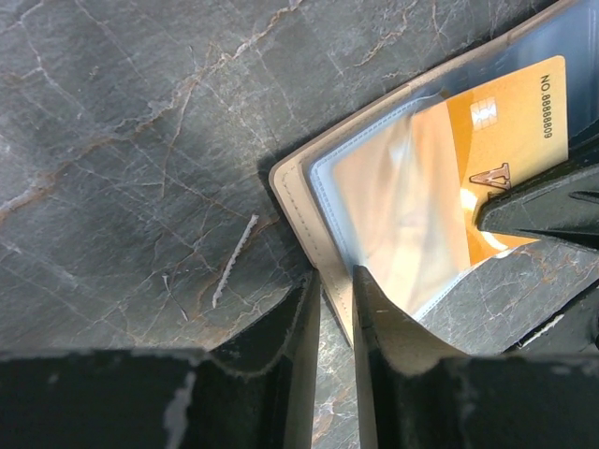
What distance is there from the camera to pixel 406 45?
13.0 centimetres

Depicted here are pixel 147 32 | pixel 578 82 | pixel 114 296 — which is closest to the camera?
pixel 147 32

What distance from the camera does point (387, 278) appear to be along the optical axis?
16.3 centimetres

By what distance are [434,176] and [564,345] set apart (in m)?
0.240

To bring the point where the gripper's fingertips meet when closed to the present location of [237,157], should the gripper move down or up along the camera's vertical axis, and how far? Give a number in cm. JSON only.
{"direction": "up", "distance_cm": 3.9}

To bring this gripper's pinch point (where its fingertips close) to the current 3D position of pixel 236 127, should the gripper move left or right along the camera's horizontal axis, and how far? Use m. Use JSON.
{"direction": "left", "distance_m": 0.031}

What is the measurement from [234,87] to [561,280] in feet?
0.802

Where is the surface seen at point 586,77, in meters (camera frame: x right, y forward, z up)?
(0.124, 0.163, 0.064)

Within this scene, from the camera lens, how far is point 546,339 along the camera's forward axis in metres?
0.275

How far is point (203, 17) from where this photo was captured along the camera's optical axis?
0.103 meters

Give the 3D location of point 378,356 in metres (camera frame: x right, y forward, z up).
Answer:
(0.014, 0.069, -0.023)

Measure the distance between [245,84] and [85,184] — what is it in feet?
0.160

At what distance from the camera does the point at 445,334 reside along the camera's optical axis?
210mm

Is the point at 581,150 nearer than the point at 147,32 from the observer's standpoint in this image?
No

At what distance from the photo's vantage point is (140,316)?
12.9 cm

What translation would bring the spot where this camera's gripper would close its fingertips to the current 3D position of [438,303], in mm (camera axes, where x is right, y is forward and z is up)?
(56, 47, -20)

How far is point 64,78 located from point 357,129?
80 mm

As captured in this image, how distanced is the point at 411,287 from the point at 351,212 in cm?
5.3

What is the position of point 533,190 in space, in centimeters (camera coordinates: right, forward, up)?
(9.0, 14.8, 1.3)

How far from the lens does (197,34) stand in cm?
10.4

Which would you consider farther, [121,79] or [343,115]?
[343,115]

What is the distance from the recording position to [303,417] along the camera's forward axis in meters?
0.084

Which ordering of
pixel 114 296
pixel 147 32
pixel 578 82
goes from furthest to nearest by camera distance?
pixel 578 82, pixel 114 296, pixel 147 32

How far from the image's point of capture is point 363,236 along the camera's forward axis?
5.83 inches

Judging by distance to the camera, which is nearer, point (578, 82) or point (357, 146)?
point (357, 146)

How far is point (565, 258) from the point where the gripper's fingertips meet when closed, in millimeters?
180

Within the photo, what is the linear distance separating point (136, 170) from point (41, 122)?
2.2 centimetres
